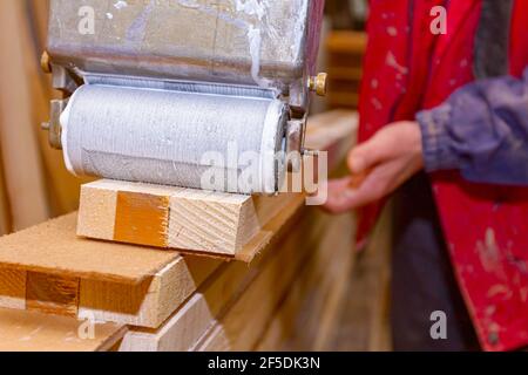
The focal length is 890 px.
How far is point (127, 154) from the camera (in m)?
0.703
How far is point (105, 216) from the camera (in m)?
0.695
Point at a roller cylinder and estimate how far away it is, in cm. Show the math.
Pixel: (176, 138)
Edges: (61, 124), (284, 148)
Apparent size = sqrt((284 - 61)^2 + (148 - 124)^2) = 224 px
Real size ≈ 17.5 cm
Distance = focal length * real size / apparent size = 890 * 17.5 / 224 = 69.5 cm
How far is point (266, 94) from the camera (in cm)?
70.8
